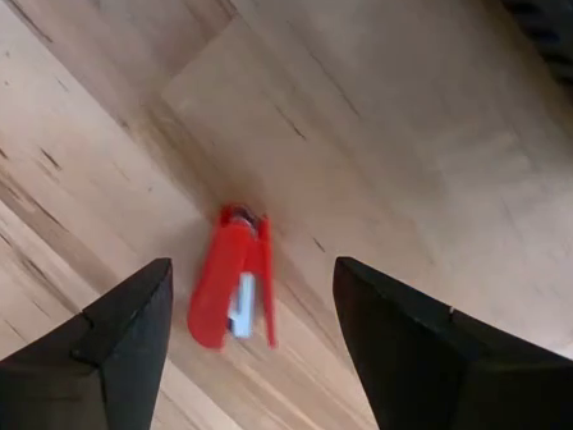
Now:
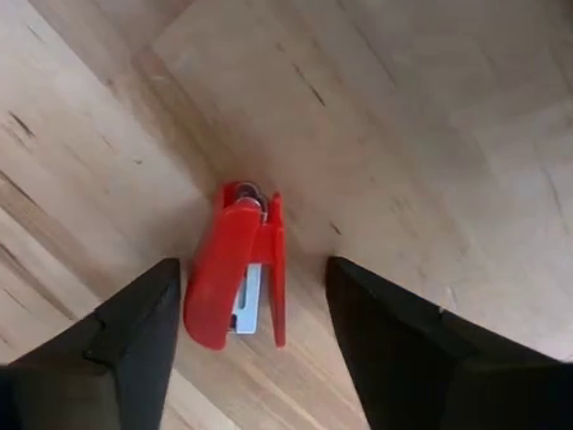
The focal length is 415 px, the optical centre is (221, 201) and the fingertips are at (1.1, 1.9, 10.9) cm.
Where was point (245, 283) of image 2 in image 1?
[240, 291]
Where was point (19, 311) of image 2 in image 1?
[44, 320]
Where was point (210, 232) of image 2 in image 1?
[210, 248]
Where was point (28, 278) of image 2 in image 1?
[54, 291]
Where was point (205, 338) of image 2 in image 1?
[206, 341]
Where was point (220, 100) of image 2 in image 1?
[218, 138]
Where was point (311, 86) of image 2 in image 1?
[293, 125]
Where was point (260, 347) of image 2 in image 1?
[255, 349]
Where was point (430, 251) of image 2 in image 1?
[401, 262]
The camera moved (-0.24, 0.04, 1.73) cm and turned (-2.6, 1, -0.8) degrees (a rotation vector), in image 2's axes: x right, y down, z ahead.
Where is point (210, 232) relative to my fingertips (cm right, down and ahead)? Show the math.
Match in image 1: (210, 248)
Lens distortion: small
Corrected for the turn = (210, 248) rotated by (2.6, -1, 0.8) degrees = (202, 229)
Disparity in x = 202 - 210 = -8 px, too small to triangulate
Estimated depth ≈ 9.4 cm
Right of the camera = (x - centre x) * depth / focal length = (210 - 221) * 9.4 / 415 = -0.2 cm
Down from the camera = (y - centre y) * depth / focal length = (232 - 201) * 9.4 / 415 = 0.7 cm
From the fingertips = (right, down, depth) - fingertips = (-0.2, 0.7, 9.4) - (1.1, 1.9, 10.9) = (-1.3, -1.2, -1.5) cm
Between the fingers? maybe
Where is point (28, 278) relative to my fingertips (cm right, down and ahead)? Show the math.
Match in image 1: (54, 291)
Lens distortion: small
Corrected for the turn = (54, 291) rotated by (2.6, -1, 0.8) degrees = (46, 270)
Disparity in x = 46 - 28 = 18 px
Pixels from centre = 46 - 221 = -175 px
Depth = (focal length * move right - pixels from centre * move ahead) / disparity = (415 * (-0.24) - (-175) * 1.73) / 18 = (-99.6 - (-302.75)) / 18 = 203.15 / 18 = 11.3 cm
Right of the camera = (x - centre x) * depth / focal length = (28 - 221) * 11.3 / 415 = -5.3 cm
Down from the camera = (y - centre y) * depth / focal length = (278 - 201) * 11.3 / 415 = 2.1 cm
From the fingertips = (right, down, depth) - fingertips = (-5.3, 2.1, 11.3) - (1.1, 1.9, 10.9) = (-6.4, 0.2, 0.4) cm
Between the fingers? no
